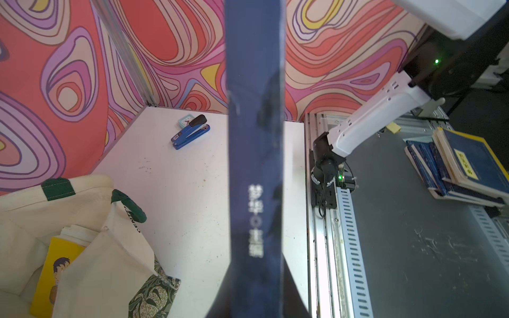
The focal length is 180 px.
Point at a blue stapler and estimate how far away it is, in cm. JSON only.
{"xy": [193, 130], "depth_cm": 65.5}
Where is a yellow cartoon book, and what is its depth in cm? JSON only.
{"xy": [64, 251], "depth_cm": 37.0}
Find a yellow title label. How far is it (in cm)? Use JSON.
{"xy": [460, 154], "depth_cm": 50.6}
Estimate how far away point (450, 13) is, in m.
0.242
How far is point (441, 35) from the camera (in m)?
0.273
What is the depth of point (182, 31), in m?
0.609
